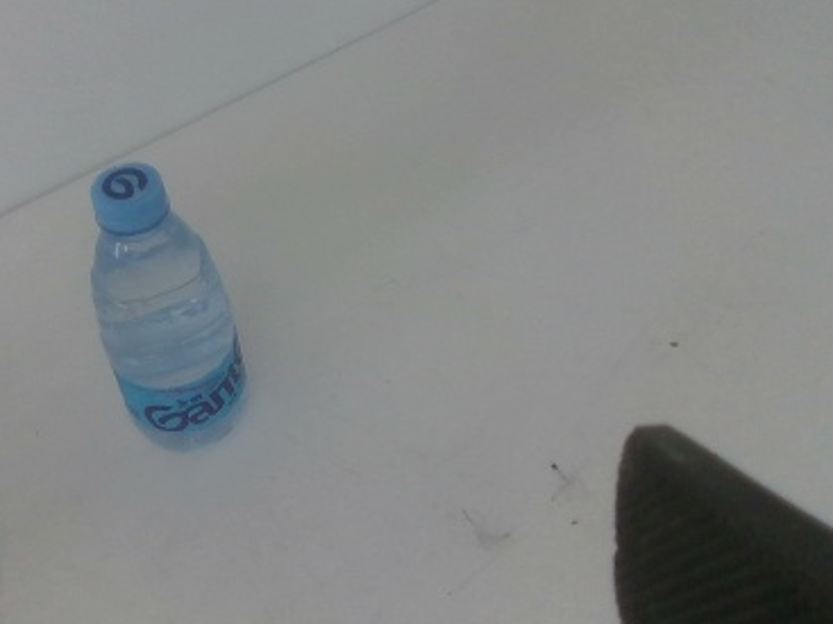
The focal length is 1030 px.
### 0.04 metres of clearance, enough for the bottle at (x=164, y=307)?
no

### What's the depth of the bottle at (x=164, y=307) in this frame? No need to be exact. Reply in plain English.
In this image, the depth of the bottle at (x=164, y=307) is roughly 0.46 metres.

